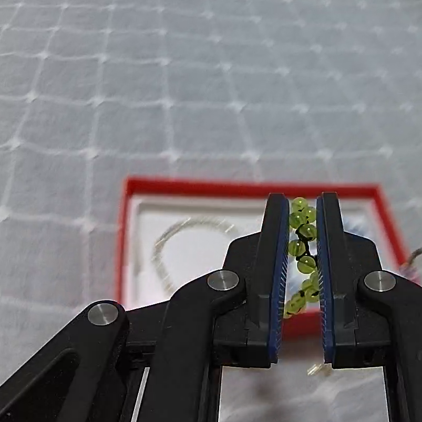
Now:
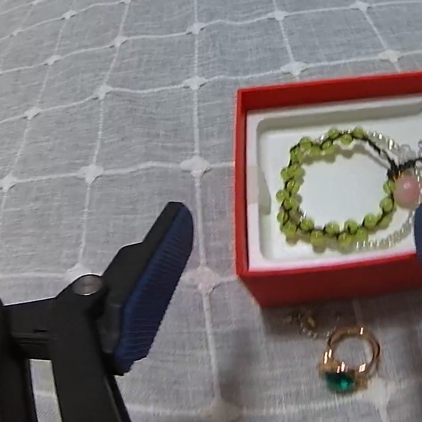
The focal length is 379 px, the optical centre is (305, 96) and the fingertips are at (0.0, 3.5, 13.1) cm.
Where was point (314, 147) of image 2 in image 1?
[179, 229]
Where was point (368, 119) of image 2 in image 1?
[222, 212]
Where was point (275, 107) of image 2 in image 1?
[152, 193]
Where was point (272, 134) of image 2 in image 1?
[148, 213]
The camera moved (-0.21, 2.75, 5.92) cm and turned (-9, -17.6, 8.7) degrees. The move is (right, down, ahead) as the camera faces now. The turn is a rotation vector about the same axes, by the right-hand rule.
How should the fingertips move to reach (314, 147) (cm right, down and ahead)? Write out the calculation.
Match in image 1: (179, 229)
Lens distortion: too large to triangulate
Depth ≈ 17.0 cm
Right of the camera = (x - centre x) · depth / focal length = (314 - 305) · 17.0 / 379 = 0.4 cm
Down from the camera = (y - centre y) · depth / focal length = (147 - 96) · 17.0 / 379 = 2.3 cm
Offset = (right, down, depth) - fingertips = (0.4, 2.3, 17.0) - (0.0, 3.5, 13.1) = (0.4, -1.2, 3.9) cm
Is that point where the fingertips would close? no
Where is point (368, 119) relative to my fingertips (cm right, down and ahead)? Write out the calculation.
Match in image 1: (222, 212)
Lens distortion: too large to triangulate
Depth ≈ 18.2 cm
Right of the camera = (x - centre x) · depth / focal length = (368 - 305) · 18.2 / 379 = 3.0 cm
Down from the camera = (y - centre y) · depth / focal length = (119 - 96) · 18.2 / 379 = 1.1 cm
Offset = (right, down, depth) - fingertips = (3.0, 1.1, 18.2) - (0.0, 3.5, 13.1) = (3.0, -2.4, 5.1) cm
Is that point where the fingertips would close? no
